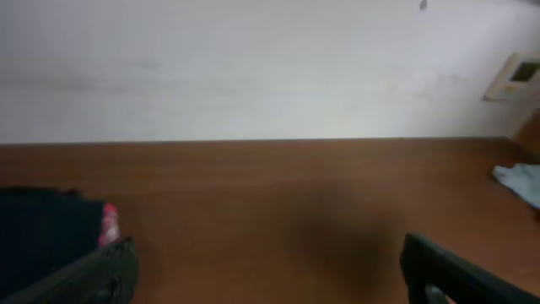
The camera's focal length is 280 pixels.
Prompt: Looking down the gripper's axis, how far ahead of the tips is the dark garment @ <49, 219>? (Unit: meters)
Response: 0.180 meters

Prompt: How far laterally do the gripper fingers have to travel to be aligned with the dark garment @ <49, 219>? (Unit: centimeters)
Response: 26.0 centimeters left

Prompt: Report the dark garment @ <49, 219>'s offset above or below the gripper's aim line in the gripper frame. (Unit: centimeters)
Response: 13.9 centimeters down

